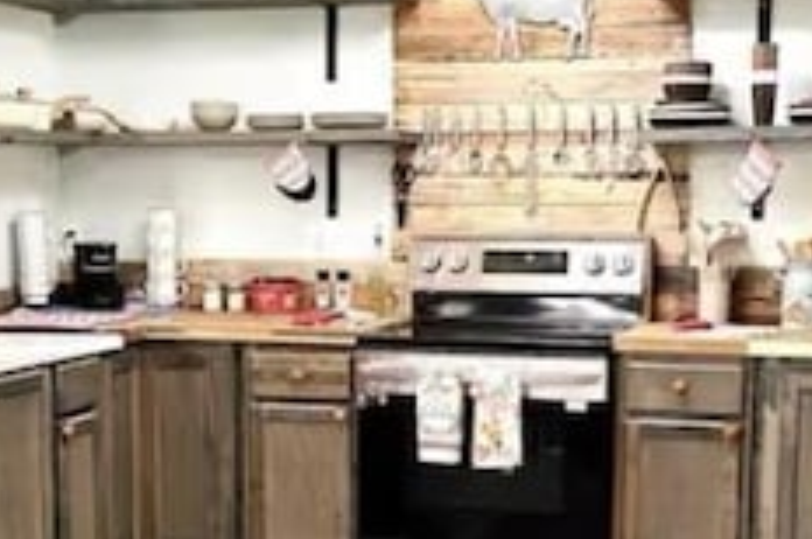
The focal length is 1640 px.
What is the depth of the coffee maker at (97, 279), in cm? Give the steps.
Opposite edges: (97, 240), (97, 310)
Physical size ≈ 23.4 cm
Apparent size = 310 − 240 = 70 px
Distance from the camera = focal length × physical size / apparent size = 1640 × 23.4 / 70 = 548.2 cm
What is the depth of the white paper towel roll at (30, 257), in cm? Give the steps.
Opposite edges: (30, 208), (36, 307)
Physical size ≈ 32.7 cm
Apparent size = √((36 − 30)² + (307 − 208)²) = 99 px
Distance from the camera = focal length × physical size / apparent size = 1640 × 32.7 / 99 = 541.7 cm
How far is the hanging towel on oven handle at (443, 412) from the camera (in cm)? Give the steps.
Opposite edges: (440, 370), (440, 465)
Physical size ≈ 27.6 cm
Apparent size = 465 − 370 = 95 px
Distance from the camera = focal length × physical size / apparent size = 1640 × 27.6 / 95 = 476.5 cm
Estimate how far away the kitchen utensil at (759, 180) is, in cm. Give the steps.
Opposite edges: (770, 146), (740, 206)
Physical size ≈ 20.3 cm
Apparent size = √((770 − 740)² + (206 − 146)²) = 67 px
Distance from the camera = focal length × physical size / apparent size = 1640 × 20.3 / 67 = 496.9 cm
